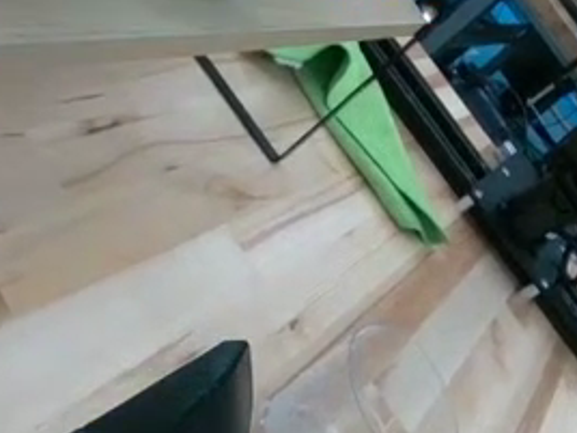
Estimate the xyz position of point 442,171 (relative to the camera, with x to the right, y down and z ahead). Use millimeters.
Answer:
(157, -45, 699)

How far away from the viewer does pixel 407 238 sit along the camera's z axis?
22.82 inches

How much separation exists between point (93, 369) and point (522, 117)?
2.672 m

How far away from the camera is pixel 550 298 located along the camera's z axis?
67.6cm

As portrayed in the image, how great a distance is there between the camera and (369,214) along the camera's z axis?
0.559 meters

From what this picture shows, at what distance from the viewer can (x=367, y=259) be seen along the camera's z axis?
51.9cm

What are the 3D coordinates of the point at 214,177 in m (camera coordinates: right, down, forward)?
(-0.046, -0.024, 0.453)

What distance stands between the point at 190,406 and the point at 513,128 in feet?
9.983

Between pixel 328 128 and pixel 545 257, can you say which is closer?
pixel 328 128

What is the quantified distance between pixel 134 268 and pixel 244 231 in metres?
0.093

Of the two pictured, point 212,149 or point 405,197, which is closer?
point 212,149

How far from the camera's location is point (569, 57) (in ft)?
6.117

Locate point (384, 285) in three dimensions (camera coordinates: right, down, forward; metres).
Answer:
(0.072, 0.052, 0.516)

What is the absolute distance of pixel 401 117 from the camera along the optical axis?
71.0cm

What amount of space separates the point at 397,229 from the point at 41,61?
0.417m

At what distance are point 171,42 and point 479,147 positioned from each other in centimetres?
63.8

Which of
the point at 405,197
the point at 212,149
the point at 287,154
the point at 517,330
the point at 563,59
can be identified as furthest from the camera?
the point at 563,59

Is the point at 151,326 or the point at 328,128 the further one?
the point at 328,128

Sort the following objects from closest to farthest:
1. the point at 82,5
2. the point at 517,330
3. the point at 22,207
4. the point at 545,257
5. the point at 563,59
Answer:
the point at 82,5 < the point at 22,207 < the point at 517,330 < the point at 545,257 < the point at 563,59

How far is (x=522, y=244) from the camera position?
0.682 meters

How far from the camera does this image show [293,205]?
1.627ft

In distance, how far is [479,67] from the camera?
10.346ft

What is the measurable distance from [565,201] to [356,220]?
0.772ft
